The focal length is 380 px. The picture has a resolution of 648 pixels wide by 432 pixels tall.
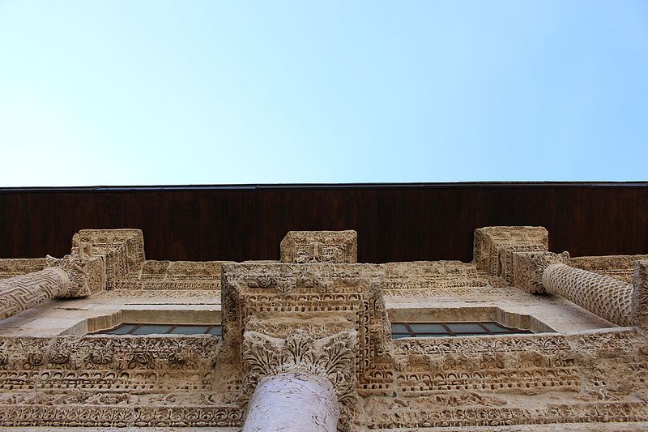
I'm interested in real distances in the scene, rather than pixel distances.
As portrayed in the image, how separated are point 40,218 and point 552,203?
9807 millimetres

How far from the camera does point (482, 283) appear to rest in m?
6.72

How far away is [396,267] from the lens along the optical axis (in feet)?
23.7

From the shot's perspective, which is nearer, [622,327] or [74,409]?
[74,409]

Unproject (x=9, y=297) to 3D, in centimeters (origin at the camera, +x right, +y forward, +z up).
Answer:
(-386, 468, -99)

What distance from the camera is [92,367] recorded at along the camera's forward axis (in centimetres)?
374

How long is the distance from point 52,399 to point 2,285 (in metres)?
2.31

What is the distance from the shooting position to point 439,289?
6.55 metres

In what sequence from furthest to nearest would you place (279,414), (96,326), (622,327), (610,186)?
1. (610,186)
2. (96,326)
3. (622,327)
4. (279,414)

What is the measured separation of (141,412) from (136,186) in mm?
4967

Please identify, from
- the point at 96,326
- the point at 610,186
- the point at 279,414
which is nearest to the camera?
the point at 279,414

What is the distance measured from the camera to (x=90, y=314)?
212 inches

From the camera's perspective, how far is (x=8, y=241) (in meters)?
7.39

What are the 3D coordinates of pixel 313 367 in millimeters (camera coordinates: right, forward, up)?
(-76, 2877, -1142)

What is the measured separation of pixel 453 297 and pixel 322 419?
434 cm

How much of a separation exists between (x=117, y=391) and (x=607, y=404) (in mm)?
4329

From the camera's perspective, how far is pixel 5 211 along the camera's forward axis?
715 cm

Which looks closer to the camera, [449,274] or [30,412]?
[30,412]

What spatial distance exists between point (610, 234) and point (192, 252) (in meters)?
8.29

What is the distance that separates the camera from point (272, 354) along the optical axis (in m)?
2.97

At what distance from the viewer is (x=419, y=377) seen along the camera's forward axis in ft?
11.8

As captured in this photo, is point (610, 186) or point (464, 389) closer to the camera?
point (464, 389)

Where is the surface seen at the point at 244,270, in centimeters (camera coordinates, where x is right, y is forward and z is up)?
(-82, 391, -56)
